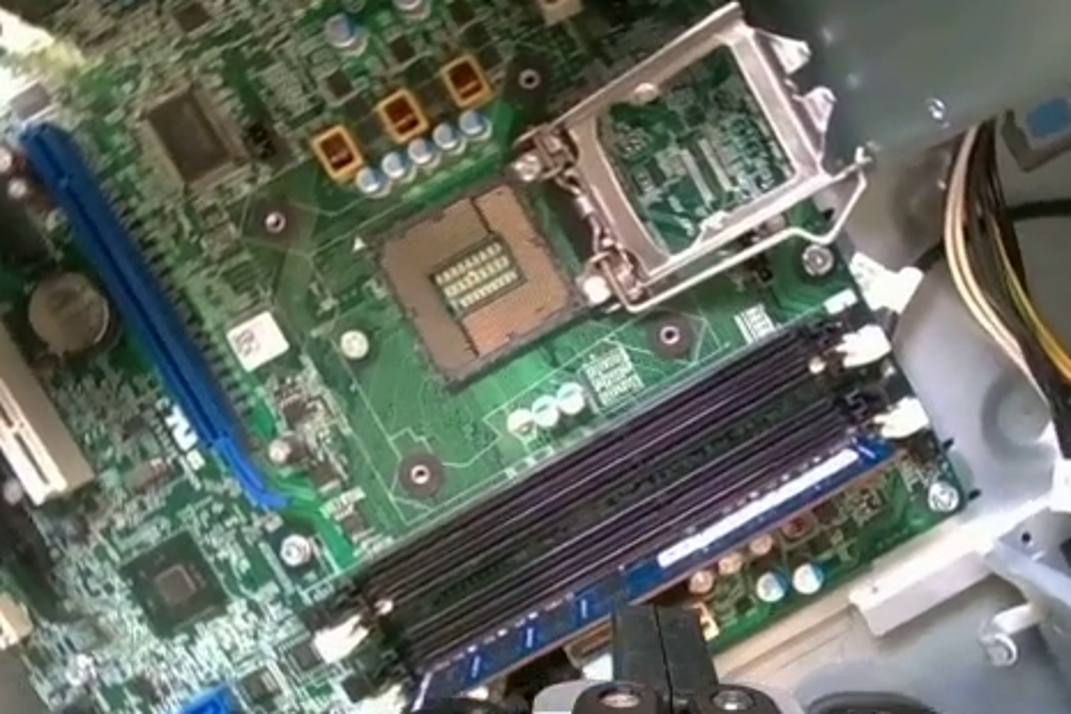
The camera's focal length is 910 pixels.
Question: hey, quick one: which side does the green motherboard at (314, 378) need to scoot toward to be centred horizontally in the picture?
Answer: right

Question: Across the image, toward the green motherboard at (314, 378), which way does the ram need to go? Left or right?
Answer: left

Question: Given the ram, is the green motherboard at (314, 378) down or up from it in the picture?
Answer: up

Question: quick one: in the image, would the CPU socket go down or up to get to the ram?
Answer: down

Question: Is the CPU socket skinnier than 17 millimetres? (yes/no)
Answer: No.

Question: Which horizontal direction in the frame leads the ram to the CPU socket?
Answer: left

